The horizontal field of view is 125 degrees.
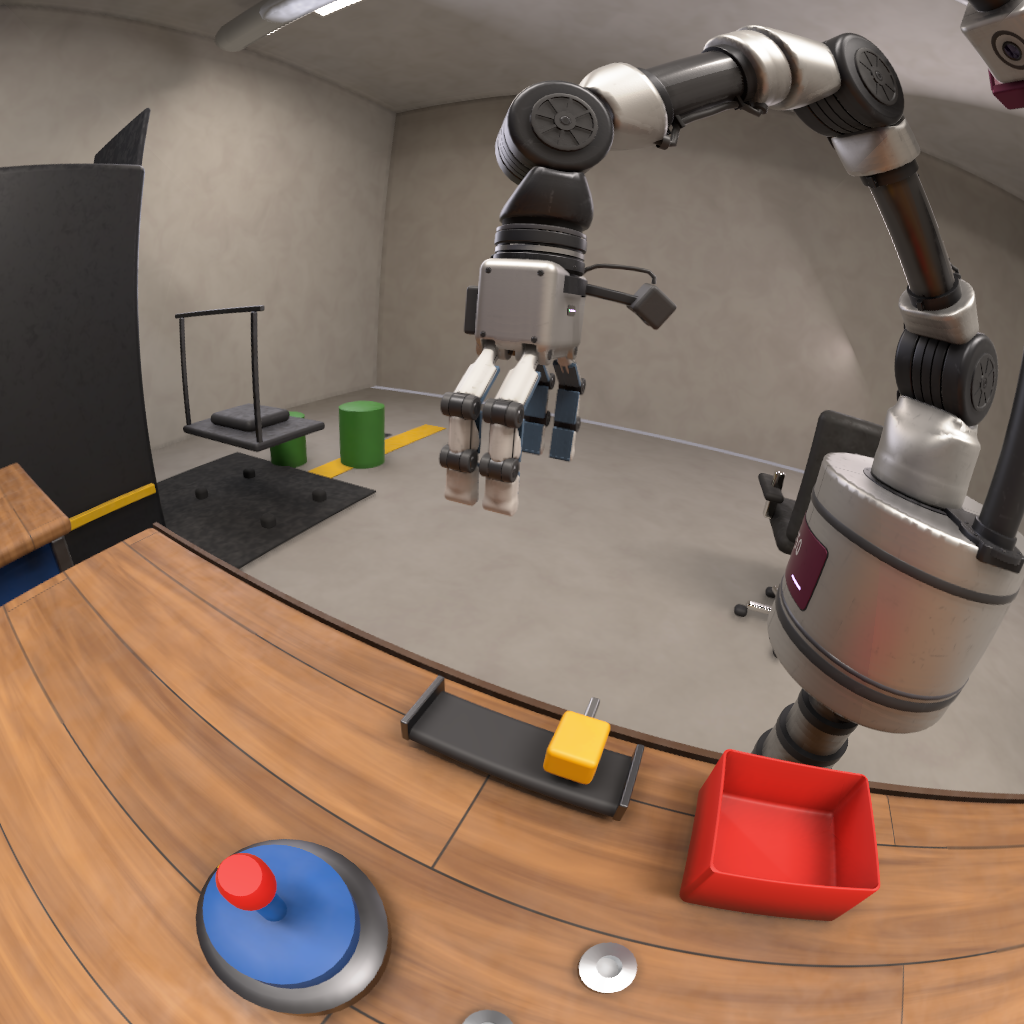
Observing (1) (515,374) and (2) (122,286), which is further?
(2) (122,286)

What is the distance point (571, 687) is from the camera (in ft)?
5.35

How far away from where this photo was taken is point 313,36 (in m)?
2.58

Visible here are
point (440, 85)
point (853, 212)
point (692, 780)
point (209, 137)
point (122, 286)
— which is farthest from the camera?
point (440, 85)

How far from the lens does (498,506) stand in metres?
0.29

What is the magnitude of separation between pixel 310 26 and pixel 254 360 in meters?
3.85

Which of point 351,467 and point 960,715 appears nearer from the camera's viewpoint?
point 960,715

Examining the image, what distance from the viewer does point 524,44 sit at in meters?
3.02

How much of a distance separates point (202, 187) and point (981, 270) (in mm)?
8293

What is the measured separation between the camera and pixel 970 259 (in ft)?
9.54

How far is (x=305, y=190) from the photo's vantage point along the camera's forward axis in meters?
4.17

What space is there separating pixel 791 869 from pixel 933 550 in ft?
1.11

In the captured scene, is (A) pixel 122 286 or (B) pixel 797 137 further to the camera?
(B) pixel 797 137

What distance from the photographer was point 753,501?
3586mm

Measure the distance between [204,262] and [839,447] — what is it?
511.2 centimetres

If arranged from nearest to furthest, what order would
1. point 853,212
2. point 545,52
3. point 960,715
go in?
point 960,715, point 545,52, point 853,212

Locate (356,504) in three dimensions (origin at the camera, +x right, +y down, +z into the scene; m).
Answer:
(-0.988, -0.048, 2.875)

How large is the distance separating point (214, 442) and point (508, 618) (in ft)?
11.62

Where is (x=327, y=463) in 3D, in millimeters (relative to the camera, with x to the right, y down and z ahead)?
(-1447, -380, 3480)

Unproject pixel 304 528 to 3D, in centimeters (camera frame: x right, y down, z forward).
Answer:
(-117.3, 9.3, 248.0)

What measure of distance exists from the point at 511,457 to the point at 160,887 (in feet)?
1.48

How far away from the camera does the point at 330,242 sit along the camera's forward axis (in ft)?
15.90

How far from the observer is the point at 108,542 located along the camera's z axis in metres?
1.86
